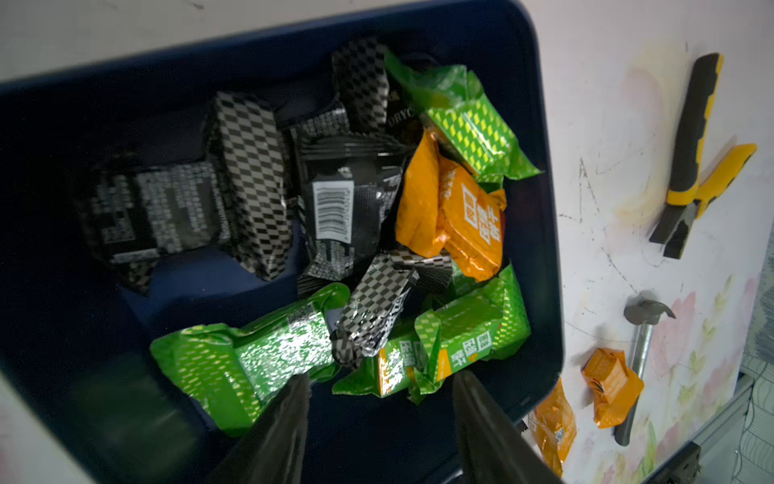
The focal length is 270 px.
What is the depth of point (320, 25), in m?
0.07
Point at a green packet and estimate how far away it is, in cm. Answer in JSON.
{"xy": [444, 91], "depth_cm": 9.8}
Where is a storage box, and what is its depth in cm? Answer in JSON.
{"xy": [82, 328], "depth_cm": 8.7}
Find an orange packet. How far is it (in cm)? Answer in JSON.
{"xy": [616, 385], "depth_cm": 27.1}
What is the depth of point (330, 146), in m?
0.10
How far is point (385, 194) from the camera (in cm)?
10.8
